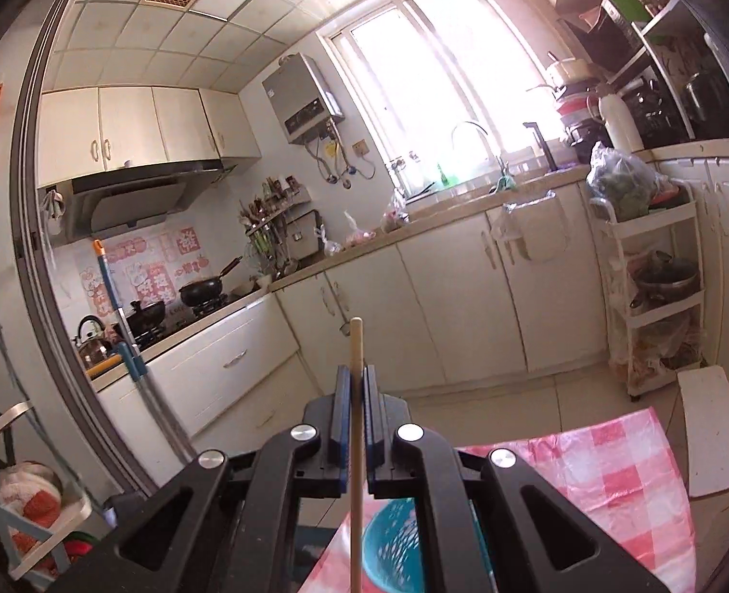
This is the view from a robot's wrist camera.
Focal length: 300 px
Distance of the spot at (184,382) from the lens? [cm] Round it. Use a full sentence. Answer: Looking through the camera, the spot at (184,382) is about 95 centimetres away.
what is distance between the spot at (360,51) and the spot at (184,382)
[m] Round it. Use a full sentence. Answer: The actual distance between the spot at (360,51) and the spot at (184,382) is close to 2.06 metres.
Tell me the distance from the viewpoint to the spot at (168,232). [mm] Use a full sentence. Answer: The spot at (168,232) has a depth from the camera of 1564 millimetres.
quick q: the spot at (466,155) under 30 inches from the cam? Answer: No
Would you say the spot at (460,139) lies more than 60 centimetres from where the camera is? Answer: Yes
